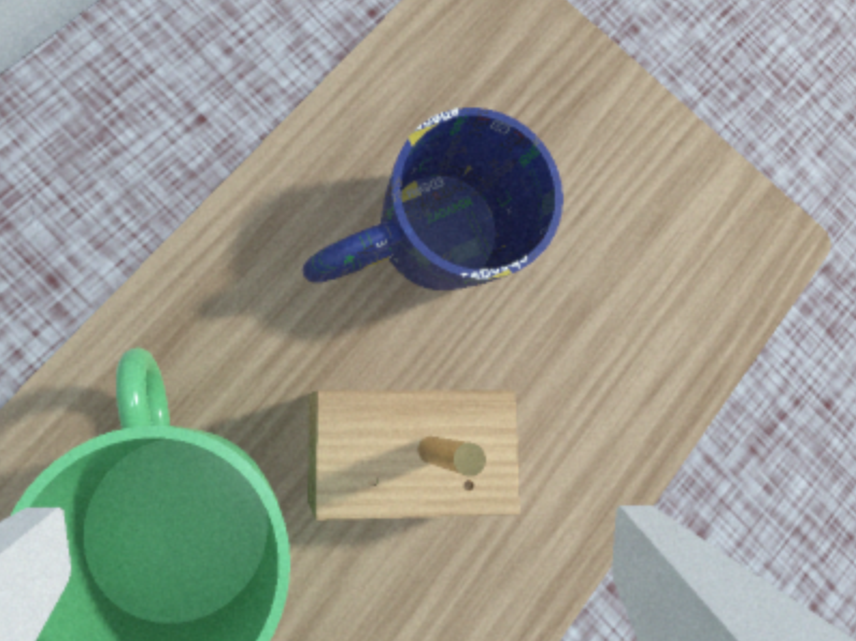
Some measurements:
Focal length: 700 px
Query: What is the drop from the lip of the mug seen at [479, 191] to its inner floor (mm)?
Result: 61
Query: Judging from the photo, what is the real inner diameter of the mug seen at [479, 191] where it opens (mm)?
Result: 64
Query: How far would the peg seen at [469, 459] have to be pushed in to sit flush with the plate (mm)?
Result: 53
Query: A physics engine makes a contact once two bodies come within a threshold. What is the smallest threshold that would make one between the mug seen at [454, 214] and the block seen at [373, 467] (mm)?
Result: 44
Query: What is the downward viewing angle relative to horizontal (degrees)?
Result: 75
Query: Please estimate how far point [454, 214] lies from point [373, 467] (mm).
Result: 135
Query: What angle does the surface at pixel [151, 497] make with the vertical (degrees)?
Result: 90
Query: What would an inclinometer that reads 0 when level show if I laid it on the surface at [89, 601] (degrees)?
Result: 87
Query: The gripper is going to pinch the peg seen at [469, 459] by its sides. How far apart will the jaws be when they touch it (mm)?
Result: 11
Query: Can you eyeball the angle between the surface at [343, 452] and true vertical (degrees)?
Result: 90
